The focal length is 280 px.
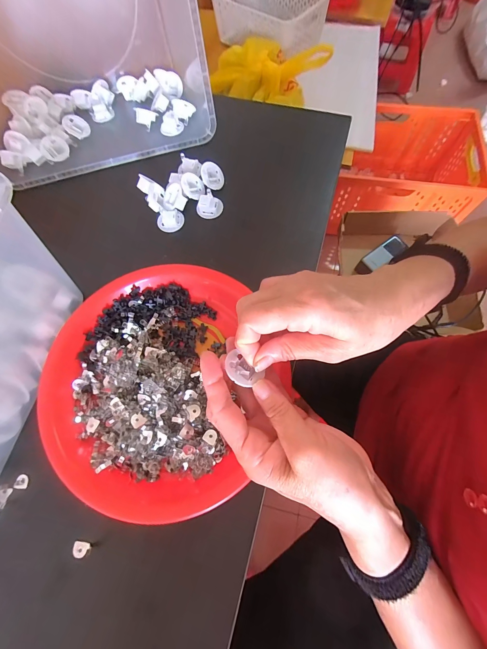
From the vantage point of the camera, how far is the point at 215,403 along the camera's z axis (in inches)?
7.69

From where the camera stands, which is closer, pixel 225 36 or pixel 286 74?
pixel 286 74

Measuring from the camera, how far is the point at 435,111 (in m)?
1.051

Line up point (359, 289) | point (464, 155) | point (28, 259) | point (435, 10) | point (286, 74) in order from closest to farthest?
point (359, 289), point (28, 259), point (286, 74), point (464, 155), point (435, 10)

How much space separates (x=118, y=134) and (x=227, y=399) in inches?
17.72

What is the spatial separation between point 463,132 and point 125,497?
154.7 centimetres

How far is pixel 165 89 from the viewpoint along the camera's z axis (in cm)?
41.1

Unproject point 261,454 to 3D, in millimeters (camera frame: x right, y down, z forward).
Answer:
(12, 87, 183)

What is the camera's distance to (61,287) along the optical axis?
0.298m

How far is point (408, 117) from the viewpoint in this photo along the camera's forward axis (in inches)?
42.56

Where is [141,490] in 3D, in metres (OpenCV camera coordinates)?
(-0.088, 0.144, 0.239)

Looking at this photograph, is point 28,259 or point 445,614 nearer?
point 445,614

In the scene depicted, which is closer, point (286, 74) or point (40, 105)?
point (40, 105)

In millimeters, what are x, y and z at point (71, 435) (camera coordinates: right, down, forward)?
(-159, 103, 255)

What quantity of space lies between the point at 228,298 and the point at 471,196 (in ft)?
3.556

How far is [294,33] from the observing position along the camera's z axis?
0.731 m

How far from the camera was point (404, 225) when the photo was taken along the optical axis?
0.744 meters

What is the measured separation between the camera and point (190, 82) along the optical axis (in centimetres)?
40.4

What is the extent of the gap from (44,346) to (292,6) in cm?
117.4

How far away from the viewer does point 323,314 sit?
0.174 meters

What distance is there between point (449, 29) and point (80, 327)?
7.433 feet

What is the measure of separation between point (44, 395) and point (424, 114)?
1492 millimetres

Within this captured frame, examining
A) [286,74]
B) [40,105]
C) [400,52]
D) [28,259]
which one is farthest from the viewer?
[400,52]
